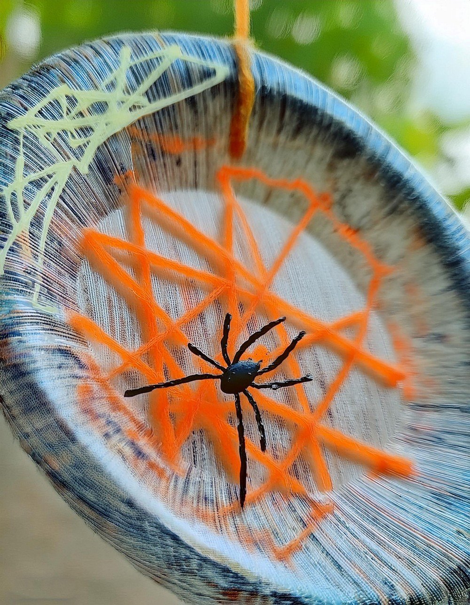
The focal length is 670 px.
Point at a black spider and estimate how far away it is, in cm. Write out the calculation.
Location: (238, 383)
Edge pixels: (241, 507), (267, 323)
Apparent size = √((267 - 241)² + (507 - 323)²) = 186 px
Physical size ≈ 6.5 cm
Distance = focal length · physical size / apparent size = 670 · 6.5 / 186 = 23.4 cm
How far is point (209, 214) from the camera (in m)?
0.279
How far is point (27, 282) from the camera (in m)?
0.210
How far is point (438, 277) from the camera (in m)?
0.290
